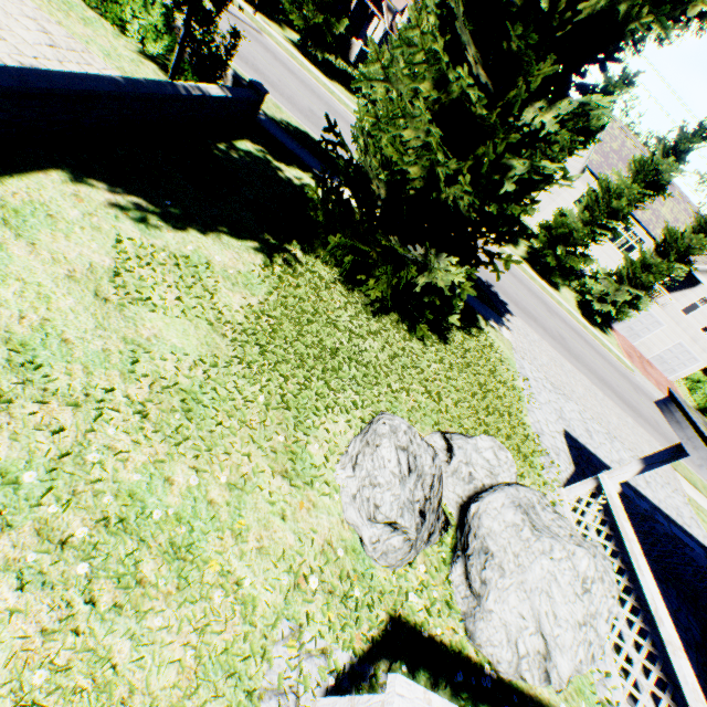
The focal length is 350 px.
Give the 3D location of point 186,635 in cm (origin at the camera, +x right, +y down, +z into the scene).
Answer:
(-133, 224, 281)

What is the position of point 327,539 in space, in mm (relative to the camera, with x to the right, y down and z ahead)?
(-294, 2110, 4008)

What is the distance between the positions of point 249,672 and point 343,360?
4075 millimetres

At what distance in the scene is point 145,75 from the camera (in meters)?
8.11

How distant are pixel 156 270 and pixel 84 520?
3.18 m

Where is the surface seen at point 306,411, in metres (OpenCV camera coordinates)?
(-0.65, 0.81, 4.92)

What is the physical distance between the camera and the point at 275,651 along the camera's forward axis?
3.10m

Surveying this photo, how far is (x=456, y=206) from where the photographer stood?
6719 mm

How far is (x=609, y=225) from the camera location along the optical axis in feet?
76.0

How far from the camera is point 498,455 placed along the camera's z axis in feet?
20.2

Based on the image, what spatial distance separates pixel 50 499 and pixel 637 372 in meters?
34.7

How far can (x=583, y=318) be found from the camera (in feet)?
91.1

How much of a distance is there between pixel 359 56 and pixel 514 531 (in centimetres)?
3566

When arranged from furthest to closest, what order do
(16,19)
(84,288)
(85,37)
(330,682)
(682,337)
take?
(682,337) > (85,37) > (16,19) > (84,288) > (330,682)

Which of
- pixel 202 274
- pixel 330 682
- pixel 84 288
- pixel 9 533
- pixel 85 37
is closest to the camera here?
pixel 9 533

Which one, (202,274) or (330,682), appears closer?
(330,682)

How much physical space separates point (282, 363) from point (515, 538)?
3.74 metres

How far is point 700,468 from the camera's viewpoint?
18.3 feet

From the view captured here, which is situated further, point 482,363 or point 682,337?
point 682,337

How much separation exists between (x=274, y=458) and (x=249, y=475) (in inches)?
15.2

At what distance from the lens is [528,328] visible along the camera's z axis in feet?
49.9

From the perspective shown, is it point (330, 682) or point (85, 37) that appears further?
point (85, 37)

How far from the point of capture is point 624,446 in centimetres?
1334
